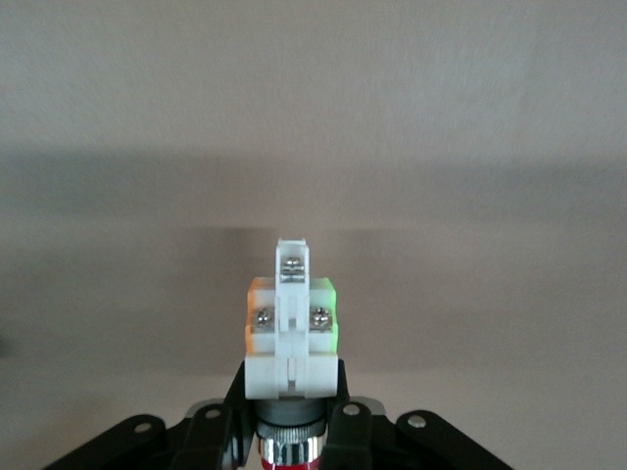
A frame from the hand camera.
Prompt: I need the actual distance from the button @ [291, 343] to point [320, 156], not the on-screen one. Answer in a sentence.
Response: The distance of the button @ [291, 343] from point [320, 156] is about 9.6 centimeters.

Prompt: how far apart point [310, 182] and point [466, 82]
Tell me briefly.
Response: Point [310, 182] and point [466, 82] sit about 8.7 centimeters from each other.

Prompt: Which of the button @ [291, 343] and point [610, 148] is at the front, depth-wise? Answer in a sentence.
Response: Between the button @ [291, 343] and point [610, 148], the one that comes first in depth is the button @ [291, 343].

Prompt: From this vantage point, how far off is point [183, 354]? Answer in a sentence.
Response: Seen from the camera, point [183, 354] lies at a depth of 20.5 centimeters.

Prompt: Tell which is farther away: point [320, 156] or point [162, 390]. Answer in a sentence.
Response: Given point [320, 156] and point [162, 390], the farther one from the lens is point [162, 390].

